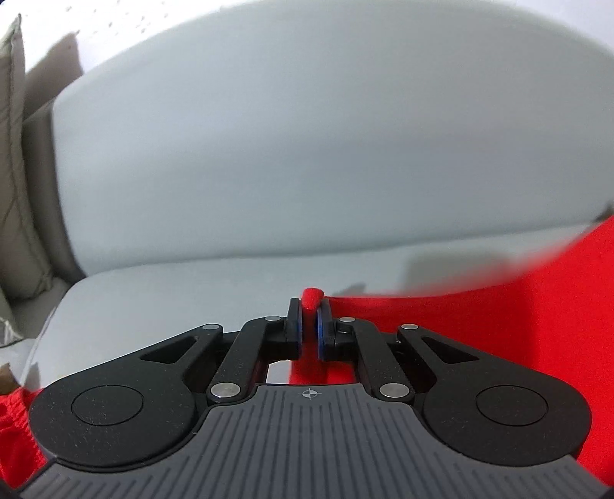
which one closer to camera, the surface at x=451, y=54 or the surface at x=116, y=196?
Answer: the surface at x=451, y=54
If you stretched a string from the surface at x=291, y=171 straight to the surface at x=536, y=88, how long would it be? Roughly is fine.
Answer: 28 cm
how far away is the surface at x=421, y=57 from the surface at x=376, y=33
Roughly is fine.
Answer: 5 cm
Find the depth of the surface at x=376, y=33. Roughly is fine.
Answer: 21 cm
distance camera the surface at x=421, y=57
Roughly is fine.
Answer: 21 cm
Roughly how far is the surface at x=116, y=196 from the surface at x=451, y=54 in the actual scene? Roughly is fine.
Answer: 40 cm
